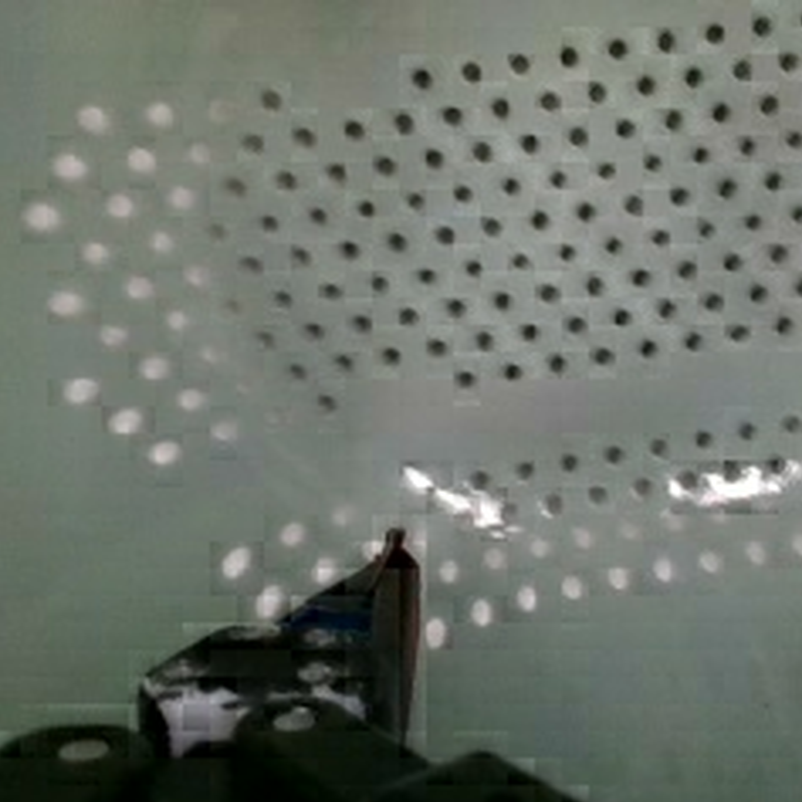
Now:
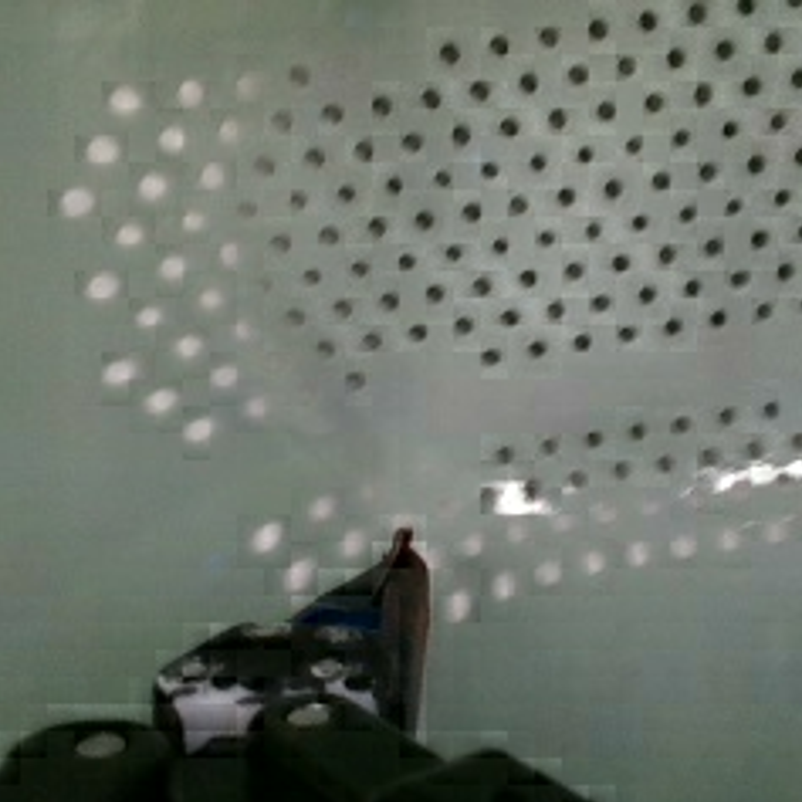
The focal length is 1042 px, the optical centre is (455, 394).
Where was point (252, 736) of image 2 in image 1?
on the gripper
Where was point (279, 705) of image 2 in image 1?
on the gripper
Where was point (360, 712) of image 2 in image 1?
on the gripper
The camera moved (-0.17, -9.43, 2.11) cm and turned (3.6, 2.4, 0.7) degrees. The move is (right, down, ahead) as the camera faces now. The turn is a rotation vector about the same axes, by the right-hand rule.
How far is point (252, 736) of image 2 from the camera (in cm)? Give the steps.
Same point in image 1: it moves with the camera, so can't triangulate
Depth by eye ~ 10.6 cm
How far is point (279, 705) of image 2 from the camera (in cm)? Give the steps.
Same point in image 1: it moves with the camera, so can't triangulate
Depth by eye ~ 10.6 cm
